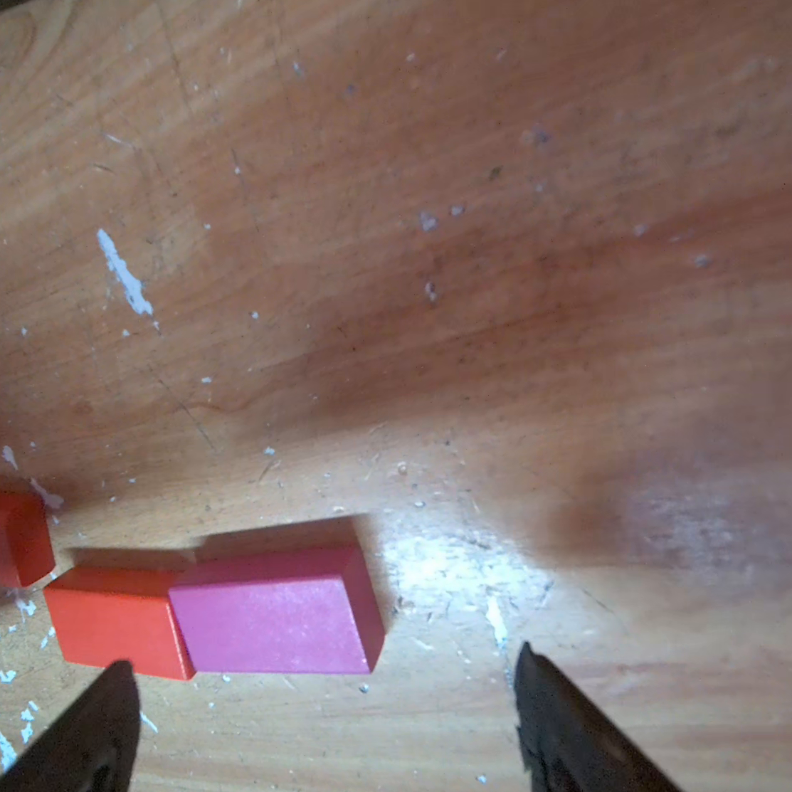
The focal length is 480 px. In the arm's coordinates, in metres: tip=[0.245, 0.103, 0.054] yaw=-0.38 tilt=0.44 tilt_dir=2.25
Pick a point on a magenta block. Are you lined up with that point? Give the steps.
Magenta block: at (282, 613)
Where the gripper would land: (391, 568)
Gap right in the image ~ -0.026 m
Gap up in the image ~ -0.010 m
Image right, in the arm's axes = (cos(yaw), sin(yaw)) = (cos(-0.38), sin(-0.38)) = (0.929, -0.371)
Image up, in the arm's axes = (-sin(yaw), cos(yaw)) = (0.371, 0.929)
Move = gap right * image right + gap up * image up = -0.026 * (0.929, -0.371) + (-0.010) * (0.371, 0.929) = (-0.028, 0.000) m
Goal = tip + move = (0.245, 0.103) + (-0.028, 0.000) = (0.217, 0.103) m
Length of the move = sqrt((-0.028)**2 + 0.000**2) = 0.028 m
Lined up (within 0.02 m)? 0.028 >= 0.02, so no
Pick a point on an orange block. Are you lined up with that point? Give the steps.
Orange block: at (107, 607)
Where the gripper would land: (391, 568)
Gap right in the image ~ -0.093 m
Gap up in the image ~ -0.026 m
Image right, in the arm's axes = (cos(yaw), sin(yaw)) = (cos(-0.38), sin(-0.38)) = (0.929, -0.371)
Image up, in the arm's axes = (-sin(yaw), cos(yaw)) = (0.371, 0.929)
Move = gap right * image right + gap up * image up = -0.093 * (0.929, -0.371) + (-0.026) * (0.371, 0.929) = (-0.096, 0.010) m
Goal = tip + move = (0.245, 0.103) + (-0.096, 0.010) = (0.149, 0.113) m
Length of the move = sqrt((-0.096)**2 + 0.010**2) = 0.097 m
Lined up (within 0.02 m)? 0.097 >= 0.02, so no
